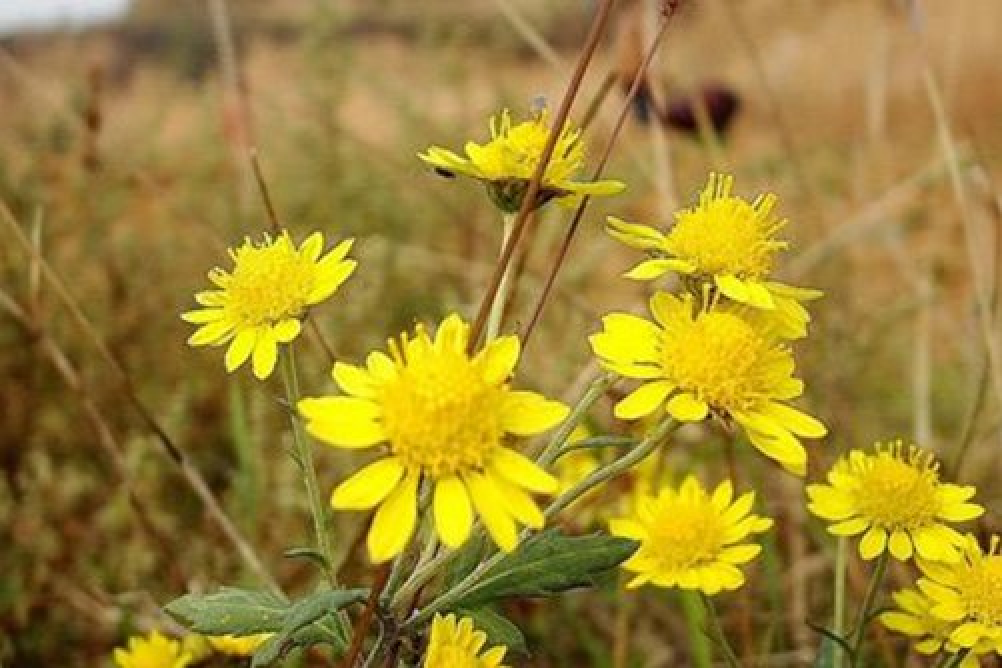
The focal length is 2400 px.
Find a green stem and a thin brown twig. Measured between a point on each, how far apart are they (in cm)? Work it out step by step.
Green stem: at (307, 463), depth ≈ 36.2 cm
Thin brown twig: at (599, 173), depth ≈ 41.5 cm
Difference in the image plane ≈ 6.6 cm
Depth difference = 41.5 - 36.2 = 5.3 cm
Distance = √(difference in the image plane² + depth difference²) = √(6.6² + 5.3²) = 8.5 cm
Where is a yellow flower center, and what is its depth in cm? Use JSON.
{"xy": [443, 413], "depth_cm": 33.3}
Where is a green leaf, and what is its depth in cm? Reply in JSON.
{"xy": [549, 567], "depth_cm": 35.6}
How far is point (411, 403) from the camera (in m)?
0.34
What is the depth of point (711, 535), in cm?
42.8
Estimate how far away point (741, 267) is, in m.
0.37
